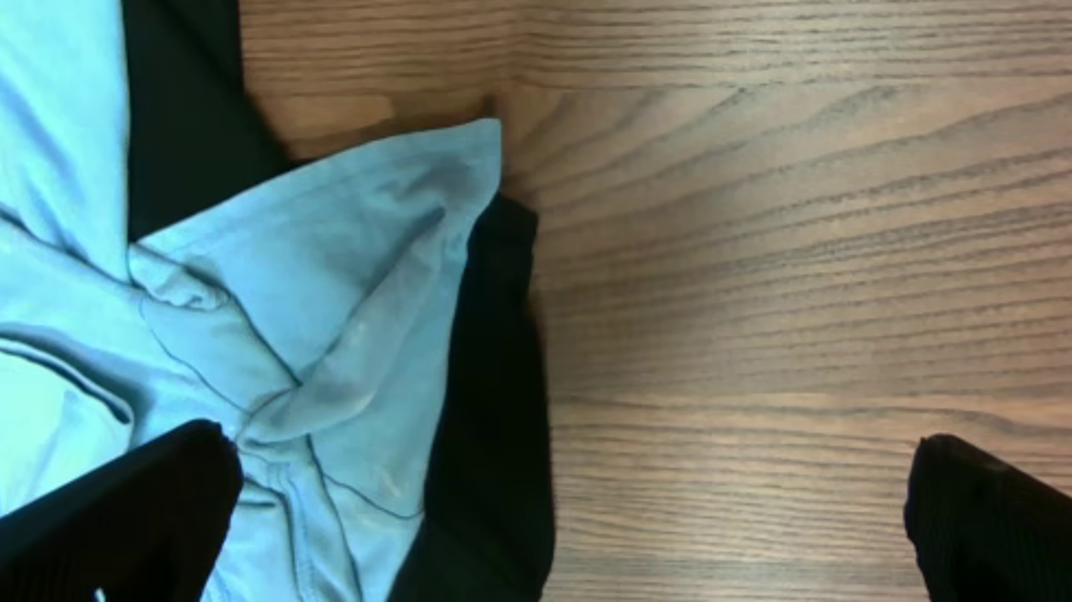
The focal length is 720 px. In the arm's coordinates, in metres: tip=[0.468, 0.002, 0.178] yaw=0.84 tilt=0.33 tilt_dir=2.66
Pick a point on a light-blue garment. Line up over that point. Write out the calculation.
Light-blue garment: at (67, 339)
Spot straight below the gripper: (610, 232)
Error right in the picture ≈ -0.216 m
Error up in the picture ≈ -0.046 m
Picture right, in the arm's axes = (cos(yaw), sin(yaw)) = (cos(0.84), sin(0.84)) = (0.667, 0.745)
Picture up, in the arm's axes = (-sin(yaw), cos(yaw)) = (-0.745, 0.667)
Move = error right × picture right + error up × picture up = -0.216 × (0.667, 0.745) + (-0.046) × (-0.745, 0.667) = (-0.110, -0.192) m
Target = tip + move = (0.468, 0.002) + (-0.110, -0.192) = (0.358, -0.190) m
Length of the move = √((-0.110)² + (-0.192)²) = 0.221 m
Lined up before the move (within 0.02 m)? 0.221 ≥ 0.02, so no
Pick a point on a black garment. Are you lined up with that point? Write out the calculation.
Black garment: at (207, 152)
Spot straight below the gripper: (610, 232)
Error right in the picture ≈ -0.151 m
Error up in the picture ≈ 0.030 m
Picture right, in the arm's axes = (cos(yaw), sin(yaw)) = (cos(0.84), sin(0.84)) = (0.667, 0.745)
Picture up, in the arm's axes = (-sin(yaw), cos(yaw)) = (-0.745, 0.667)
Move = error right × picture right + error up × picture up = -0.151 × (0.667, 0.745) + 0.030 × (-0.745, 0.667) = (-0.123, -0.092) m
Target = tip + move = (0.468, 0.002) + (-0.123, -0.092) = (0.345, -0.090) m
Length of the move = √((-0.123)² + (-0.092)²) = 0.154 m
Lined up (within 0.02 m)? 0.154 ≥ 0.02, so no
